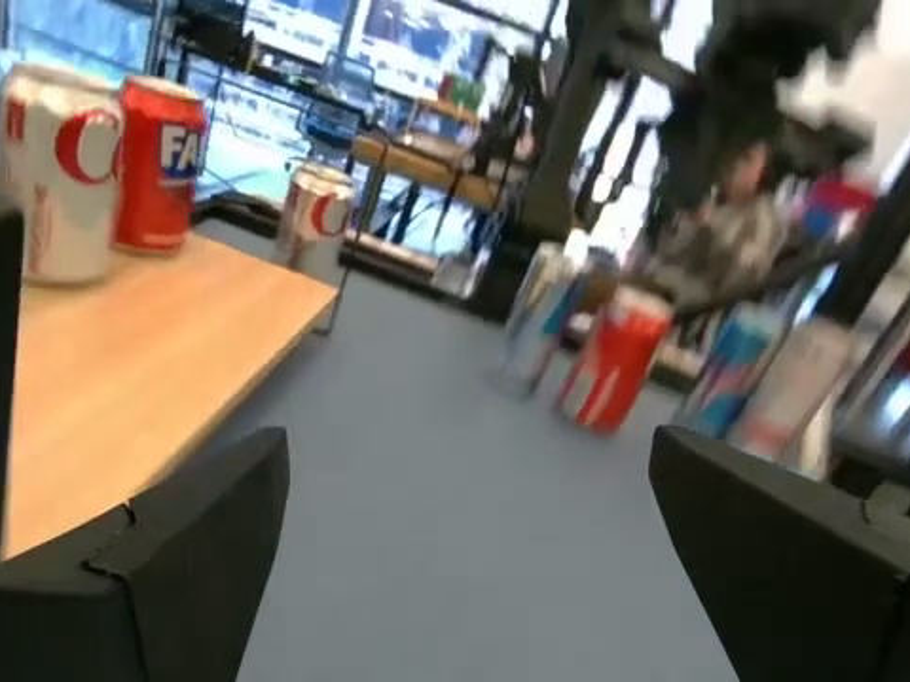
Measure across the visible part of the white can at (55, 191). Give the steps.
Physical size ≈ 12.4 cm
Edge pixels: (51, 283), (62, 69)
Size in pixels = √((62 − 51)² + (283 − 69)²) = 214 px
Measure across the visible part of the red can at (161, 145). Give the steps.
Physical size ≈ 12.4 cm
Edge pixels: (156, 253), (165, 81)
Size in pixels = √((165 − 156)² + (253 − 81)²) = 172 px
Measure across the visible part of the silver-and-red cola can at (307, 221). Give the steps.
Physical size ≈ 6.0 cm
Edge pixels: (282, 217), (345, 227)
Size in pixels = √((345 − 282)² + (227 − 217)²) = 64 px
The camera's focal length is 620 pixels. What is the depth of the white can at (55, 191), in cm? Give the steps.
Depth = focal length × physical size ÷ size in pixels = 620 × 12.4 ÷ 214 = 35.9 cm
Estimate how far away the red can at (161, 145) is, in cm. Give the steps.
Depth = focal length × physical size ÷ size in pixels = 620 × 12.4 ÷ 172 = 44.7 cm
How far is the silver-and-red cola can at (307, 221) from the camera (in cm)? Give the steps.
Depth = focal length × physical size ÷ size in pixels = 620 × 6.0 ÷ 64 = 58.1 cm
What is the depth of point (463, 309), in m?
0.759
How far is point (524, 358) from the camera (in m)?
0.564
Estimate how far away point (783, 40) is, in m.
0.358
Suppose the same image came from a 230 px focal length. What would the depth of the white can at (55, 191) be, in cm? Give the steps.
Depth = focal length × physical size ÷ size in pixels = 230 × 12.4 ÷ 214 = 13.3 cm
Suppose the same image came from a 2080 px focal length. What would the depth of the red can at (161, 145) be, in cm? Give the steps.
Depth = focal length × physical size ÷ size in pixels = 2080 × 12.4 ÷ 172 = 150.0 cm
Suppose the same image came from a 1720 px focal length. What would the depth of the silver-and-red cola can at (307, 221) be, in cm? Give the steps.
Depth = focal length × physical size ÷ size in pixels = 1720 × 6.0 ÷ 64 = 161.2 cm
